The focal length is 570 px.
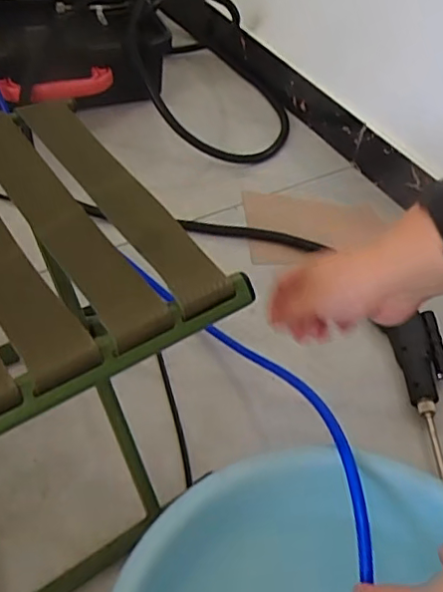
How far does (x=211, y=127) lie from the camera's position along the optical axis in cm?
98.9

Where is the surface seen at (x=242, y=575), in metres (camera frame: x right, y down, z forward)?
(0.018, 0.231, 0.491)

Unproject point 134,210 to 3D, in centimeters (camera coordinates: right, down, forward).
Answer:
(-5.7, -5.7, 37.7)

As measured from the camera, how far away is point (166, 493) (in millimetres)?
577

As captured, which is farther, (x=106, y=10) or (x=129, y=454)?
(x=106, y=10)

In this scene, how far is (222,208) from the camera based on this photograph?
0.855 metres

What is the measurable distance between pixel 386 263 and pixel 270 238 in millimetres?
412

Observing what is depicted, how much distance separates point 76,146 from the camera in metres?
0.422

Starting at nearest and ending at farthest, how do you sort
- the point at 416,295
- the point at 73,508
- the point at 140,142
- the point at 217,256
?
the point at 416,295, the point at 73,508, the point at 217,256, the point at 140,142

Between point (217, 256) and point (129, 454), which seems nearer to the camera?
point (129, 454)

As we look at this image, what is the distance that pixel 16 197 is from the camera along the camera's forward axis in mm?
401

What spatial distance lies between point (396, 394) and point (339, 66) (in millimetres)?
460

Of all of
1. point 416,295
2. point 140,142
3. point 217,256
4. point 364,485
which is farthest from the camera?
point 140,142

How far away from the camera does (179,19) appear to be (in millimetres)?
1055

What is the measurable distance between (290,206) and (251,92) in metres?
0.339

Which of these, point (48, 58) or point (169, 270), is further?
point (48, 58)

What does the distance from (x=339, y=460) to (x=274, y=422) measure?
14.6 cm

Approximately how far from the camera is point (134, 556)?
1.434 ft

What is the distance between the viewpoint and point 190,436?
627 mm

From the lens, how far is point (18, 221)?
15.37 inches

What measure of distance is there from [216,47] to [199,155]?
0.309m

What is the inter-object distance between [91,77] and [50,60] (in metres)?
0.067

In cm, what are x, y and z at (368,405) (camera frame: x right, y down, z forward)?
(16.9, 12.4, 66.2)
